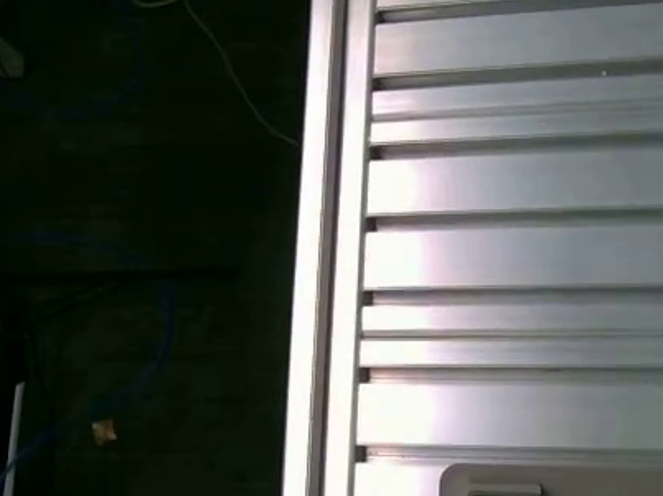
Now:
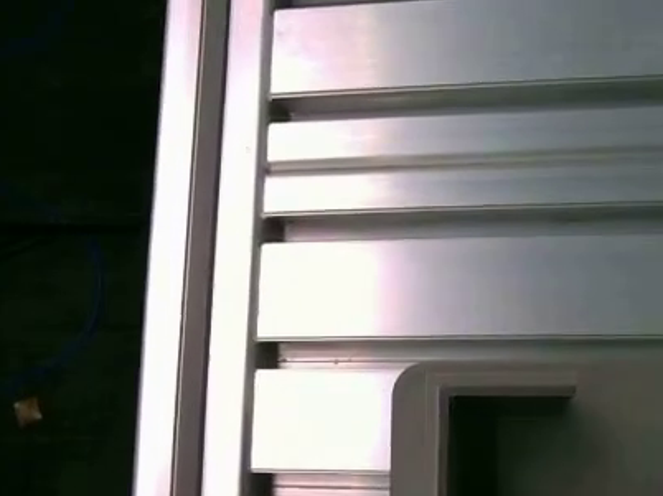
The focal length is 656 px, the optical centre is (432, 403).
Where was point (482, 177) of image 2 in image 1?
[496, 342]
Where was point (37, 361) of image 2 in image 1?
[113, 388]
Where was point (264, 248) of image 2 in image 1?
[360, 386]
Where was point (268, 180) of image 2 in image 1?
[362, 342]
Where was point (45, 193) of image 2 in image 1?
[120, 239]
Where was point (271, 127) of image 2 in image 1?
[365, 311]
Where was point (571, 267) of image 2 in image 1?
[550, 402]
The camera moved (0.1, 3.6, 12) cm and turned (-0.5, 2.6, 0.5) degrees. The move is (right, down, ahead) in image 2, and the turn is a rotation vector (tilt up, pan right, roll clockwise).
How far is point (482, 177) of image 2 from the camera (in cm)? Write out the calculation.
Same point in image 1: (496, 342)
Lens distortion: small
Without the rotation = (496, 342) rotated by (0.5, -2.6, -0.5) degrees = (466, 336)
Disparity in y = 336 - 177 = 159 px
Pixels from centre = 336 - 403 = -67 px
Depth = (focal length * move down - pixels from centre * move ahead) / disparity = (656 * 3.6 - (-67) * 12) / 159 = (2361.6 - (-804)) / 159 = 3165.6 / 159 = 19.9 cm
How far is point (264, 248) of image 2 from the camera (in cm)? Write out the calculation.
Same point in image 1: (360, 386)
Lens distortion: small
Without the rotation = (360, 386) rotated by (0.5, -2.6, -0.5) degrees = (330, 381)
Disparity in y = 381 - 248 = 133 px
Pixels from centre = 381 - 403 = -22 px
Depth = (focal length * move down - pixels from centre * move ahead) / disparity = (656 * 3.6 - (-22) * 12) / 133 = (2361.6 - (-264)) / 133 = 2625.6 / 133 = 19.7 cm
